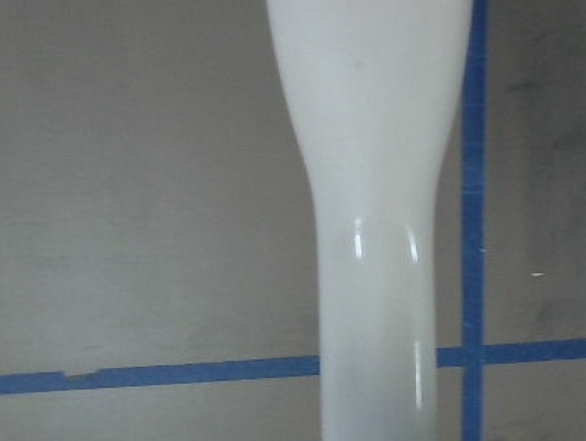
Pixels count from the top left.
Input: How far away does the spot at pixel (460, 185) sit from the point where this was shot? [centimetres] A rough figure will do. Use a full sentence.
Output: The depth of the spot at pixel (460, 185) is 28 centimetres.
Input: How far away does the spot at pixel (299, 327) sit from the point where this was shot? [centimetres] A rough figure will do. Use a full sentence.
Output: The depth of the spot at pixel (299, 327) is 30 centimetres.
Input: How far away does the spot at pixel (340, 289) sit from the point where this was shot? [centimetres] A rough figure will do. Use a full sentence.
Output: The depth of the spot at pixel (340, 289) is 12 centimetres.
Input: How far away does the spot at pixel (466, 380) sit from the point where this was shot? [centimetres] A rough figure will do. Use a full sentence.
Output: The depth of the spot at pixel (466, 380) is 30 centimetres.
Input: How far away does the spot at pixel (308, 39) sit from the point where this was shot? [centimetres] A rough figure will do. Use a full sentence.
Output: The depth of the spot at pixel (308, 39) is 12 centimetres.
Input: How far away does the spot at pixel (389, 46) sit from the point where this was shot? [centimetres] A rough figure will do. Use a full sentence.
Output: The depth of the spot at pixel (389, 46) is 12 centimetres.
